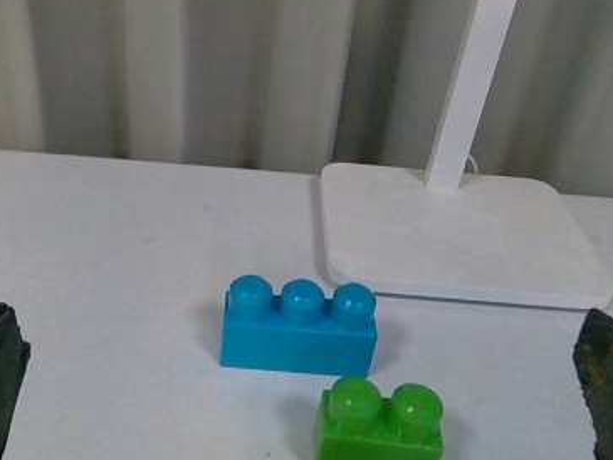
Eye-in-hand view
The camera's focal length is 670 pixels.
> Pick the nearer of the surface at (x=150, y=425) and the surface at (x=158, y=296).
the surface at (x=150, y=425)
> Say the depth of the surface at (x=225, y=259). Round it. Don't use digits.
fifty-three centimetres
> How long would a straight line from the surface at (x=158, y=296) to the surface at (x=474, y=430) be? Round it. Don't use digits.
twenty-three centimetres
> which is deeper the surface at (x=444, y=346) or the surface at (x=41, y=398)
the surface at (x=444, y=346)
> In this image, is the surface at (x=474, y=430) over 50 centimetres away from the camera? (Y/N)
N
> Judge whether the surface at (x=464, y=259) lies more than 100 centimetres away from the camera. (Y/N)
N
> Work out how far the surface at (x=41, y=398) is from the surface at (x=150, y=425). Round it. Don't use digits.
seven centimetres
